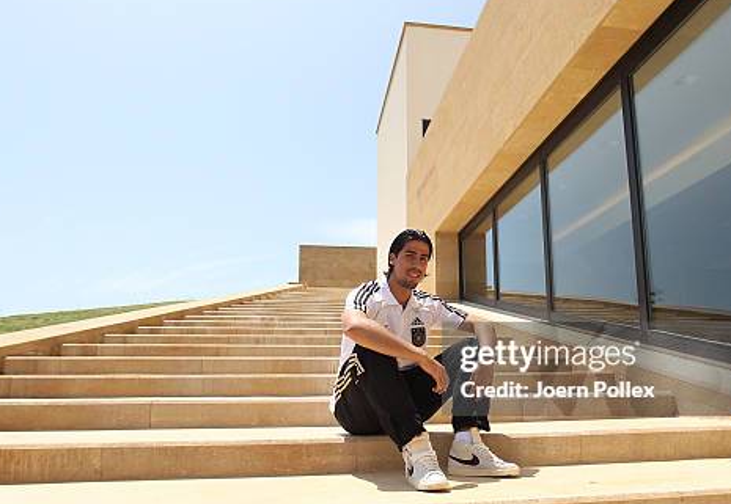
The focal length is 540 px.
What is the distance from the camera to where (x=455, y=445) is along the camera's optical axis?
2.44m

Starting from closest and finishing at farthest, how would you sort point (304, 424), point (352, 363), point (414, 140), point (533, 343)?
1. point (352, 363)
2. point (304, 424)
3. point (533, 343)
4. point (414, 140)

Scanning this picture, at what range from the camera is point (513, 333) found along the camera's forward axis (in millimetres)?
5542

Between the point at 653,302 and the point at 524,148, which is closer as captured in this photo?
the point at 653,302

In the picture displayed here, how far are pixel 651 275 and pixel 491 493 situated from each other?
110 inches

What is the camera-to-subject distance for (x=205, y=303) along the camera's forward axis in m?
8.51

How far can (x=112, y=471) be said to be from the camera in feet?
7.47

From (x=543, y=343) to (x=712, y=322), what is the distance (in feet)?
6.26

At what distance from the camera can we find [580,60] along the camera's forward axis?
15.2 feet

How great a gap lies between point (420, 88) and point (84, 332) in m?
11.7

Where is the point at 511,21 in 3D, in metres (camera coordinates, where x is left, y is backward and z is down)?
(-1.71, -6.40, -2.71)

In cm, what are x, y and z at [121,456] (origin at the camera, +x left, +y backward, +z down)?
(105, -229, 88)

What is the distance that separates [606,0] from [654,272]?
2079mm

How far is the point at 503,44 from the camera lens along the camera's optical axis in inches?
260

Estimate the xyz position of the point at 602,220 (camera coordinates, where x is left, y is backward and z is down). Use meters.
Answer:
(-2.11, -4.85, -0.28)

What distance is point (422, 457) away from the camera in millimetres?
2175

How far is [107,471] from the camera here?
2.27 m

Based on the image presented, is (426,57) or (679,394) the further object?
(426,57)

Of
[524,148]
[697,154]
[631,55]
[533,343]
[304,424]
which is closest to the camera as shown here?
[304,424]

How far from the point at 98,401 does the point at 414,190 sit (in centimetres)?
1050

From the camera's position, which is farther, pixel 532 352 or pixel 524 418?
pixel 532 352

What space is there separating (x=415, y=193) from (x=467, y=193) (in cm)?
466

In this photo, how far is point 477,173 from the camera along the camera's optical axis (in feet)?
24.3
